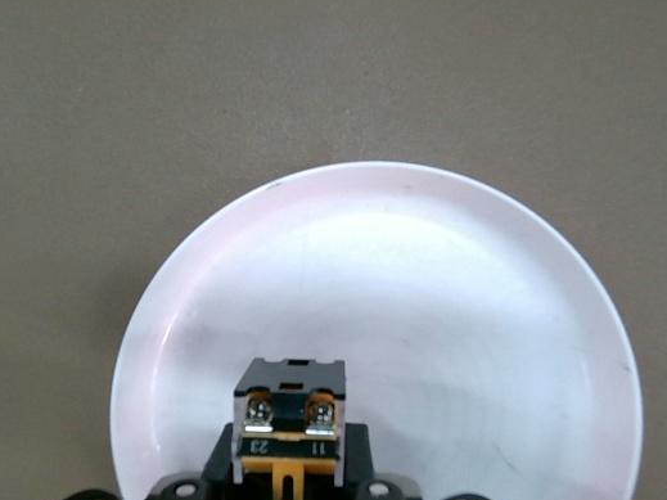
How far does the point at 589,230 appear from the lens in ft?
0.61

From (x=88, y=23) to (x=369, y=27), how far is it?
107 millimetres

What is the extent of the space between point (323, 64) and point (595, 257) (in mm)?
125

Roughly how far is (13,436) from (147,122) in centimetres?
13.6

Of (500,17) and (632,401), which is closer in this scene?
(632,401)

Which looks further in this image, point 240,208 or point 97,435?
point 97,435

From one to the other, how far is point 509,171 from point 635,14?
0.07 meters

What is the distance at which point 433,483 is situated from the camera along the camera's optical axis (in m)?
0.18

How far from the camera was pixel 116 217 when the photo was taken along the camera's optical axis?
19.2 centimetres

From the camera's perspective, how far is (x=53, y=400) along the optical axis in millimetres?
193

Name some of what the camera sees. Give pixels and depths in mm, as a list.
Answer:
- single orange switch (289,459): 116 mm

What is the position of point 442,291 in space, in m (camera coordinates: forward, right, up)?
(0.177, 0.039, -0.015)

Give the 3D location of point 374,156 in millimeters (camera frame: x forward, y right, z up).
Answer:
(189, 15, 35)

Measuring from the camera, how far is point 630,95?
0.610 feet

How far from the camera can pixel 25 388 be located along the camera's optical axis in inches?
7.63

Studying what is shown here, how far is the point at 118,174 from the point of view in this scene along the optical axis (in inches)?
7.55

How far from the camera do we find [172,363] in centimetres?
18.0
